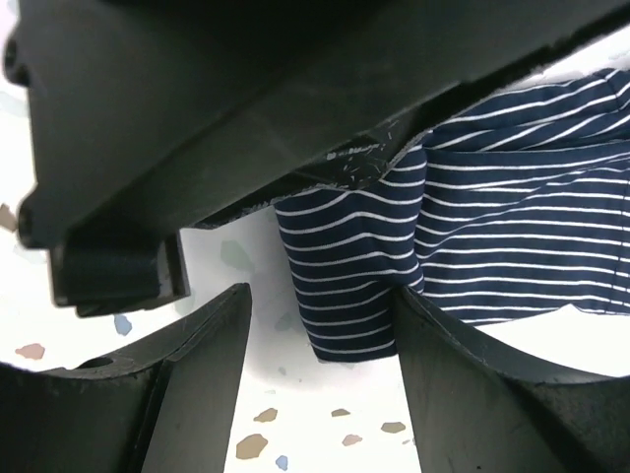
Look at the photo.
In the actual world, the spot at [45, 269] is how far from the spot at [550, 164]?
[A] 19.1 centimetres
[B] 12.0 centimetres
[C] 7.5 centimetres
[D] 30.4 centimetres
Answer: [A] 19.1 centimetres
Which has more distance from the camera: the spot at [229, 374] or the spot at [200, 236]?
[A] the spot at [229, 374]
[B] the spot at [200, 236]
Answer: [B] the spot at [200, 236]
Please compare the spot at [388, 367] and the spot at [304, 262] and say which is nearer to the camera.
[A] the spot at [388, 367]
[B] the spot at [304, 262]
Answer: [B] the spot at [304, 262]
Based on this photo, what's the distance between the spot at [200, 236] and the spot at [388, 367]?
[A] 2.3 centimetres
[B] 5.0 centimetres
[C] 1.1 centimetres
[D] 10.8 centimetres
Answer: [D] 10.8 centimetres
Estimate, in the real 3D scene, the distance from the spot at [229, 374] to the spot at [304, 262].
[A] 8.3 centimetres
[B] 4.6 centimetres
Answer: [B] 4.6 centimetres
Compute the depth of the spot at [45, 269] in camera coordinates.
[A] 106.5 centimetres
[B] 28.3 centimetres
[C] 14.6 centimetres
[D] 54.9 centimetres
Answer: [C] 14.6 centimetres
